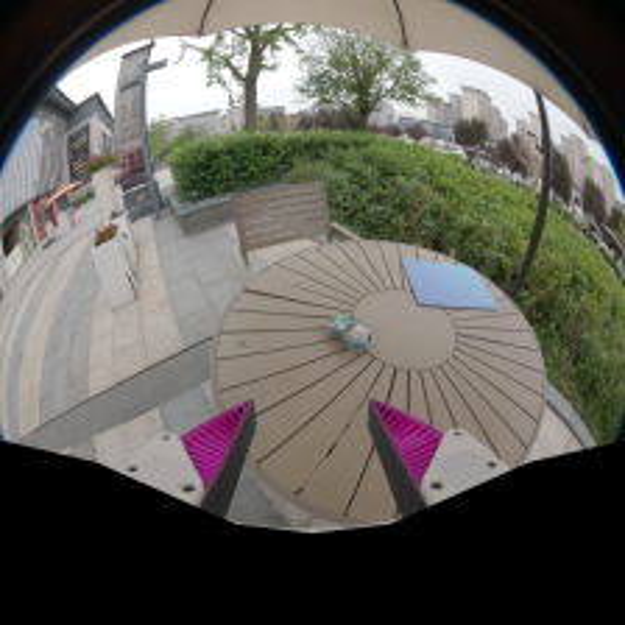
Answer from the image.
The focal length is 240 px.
(1) Which one is more in the foreground, point [411, 297] or point [302, 205]?
Solution: point [411, 297]
(2) Locate a round slatted wooden bench and estimate the distance from the camera (m). It may not be in the frame, in which case answer "NOT_FOUND".
Solution: [280, 378], 0.416 m
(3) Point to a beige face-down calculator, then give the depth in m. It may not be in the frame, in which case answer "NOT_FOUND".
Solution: NOT_FOUND
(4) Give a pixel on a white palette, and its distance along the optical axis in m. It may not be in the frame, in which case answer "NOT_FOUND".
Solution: NOT_FOUND
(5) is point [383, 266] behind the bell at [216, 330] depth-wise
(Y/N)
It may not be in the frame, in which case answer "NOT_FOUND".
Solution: NOT_FOUND
